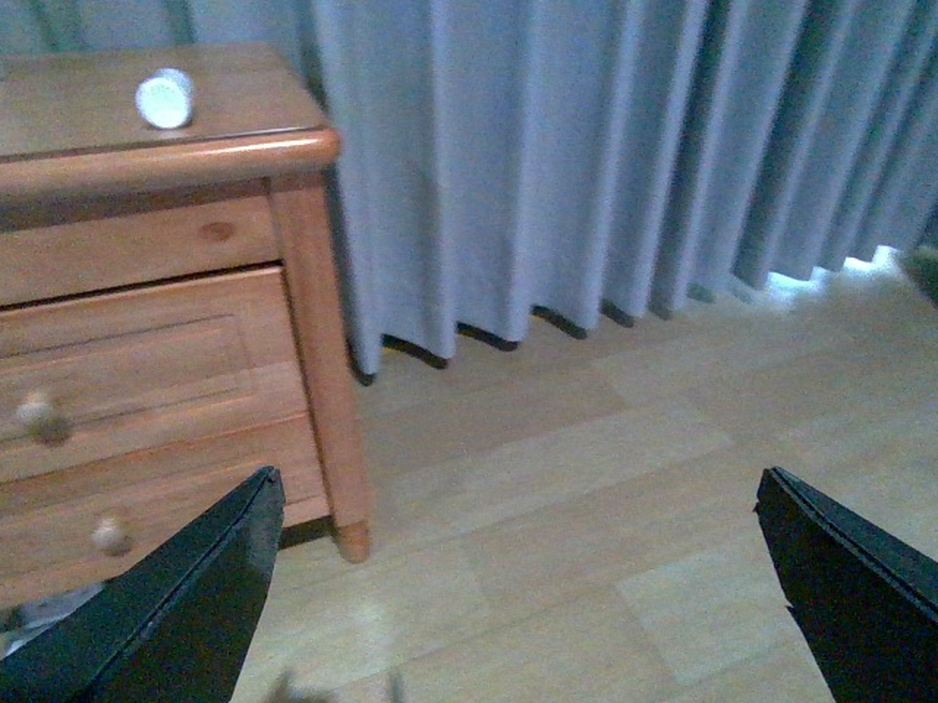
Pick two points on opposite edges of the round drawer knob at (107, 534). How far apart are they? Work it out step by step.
True span ≈ 3.6 cm
Endpoints: (95, 528), (131, 545)
Apparent span = √((131 - 95)² + (545 - 528)²) = 40 px
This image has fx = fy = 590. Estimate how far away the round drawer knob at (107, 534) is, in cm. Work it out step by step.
Depth = focal length × true span / apparent span = 590 × 3.6 / 40 = 53.1 cm
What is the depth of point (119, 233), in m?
0.381
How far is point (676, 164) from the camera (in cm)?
94.8
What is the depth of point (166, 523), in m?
0.543
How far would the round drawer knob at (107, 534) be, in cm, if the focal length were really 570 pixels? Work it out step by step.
Depth = focal length × true span / apparent span = 570 × 3.6 / 40 = 51.3 cm
